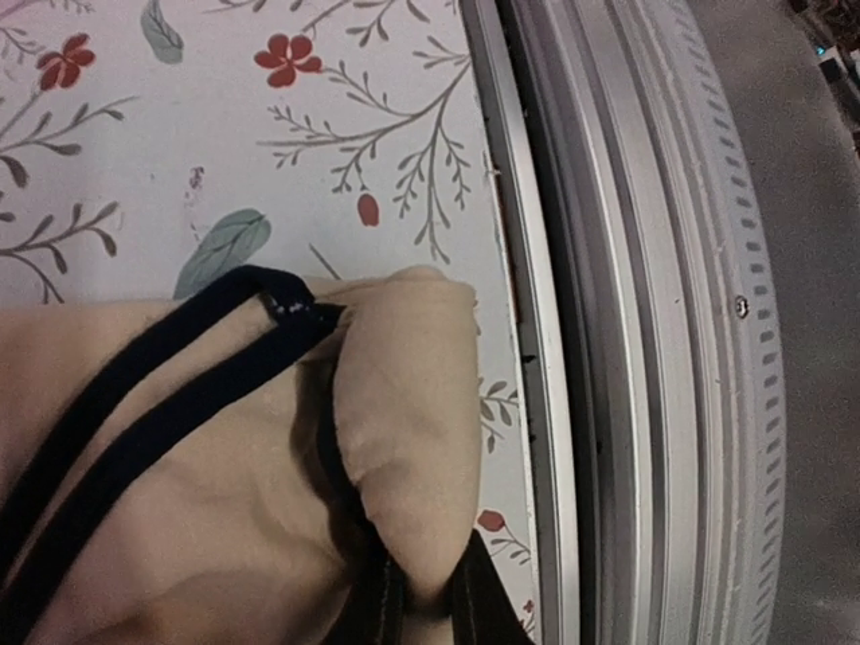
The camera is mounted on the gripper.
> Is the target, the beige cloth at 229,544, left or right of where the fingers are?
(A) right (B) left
(B)
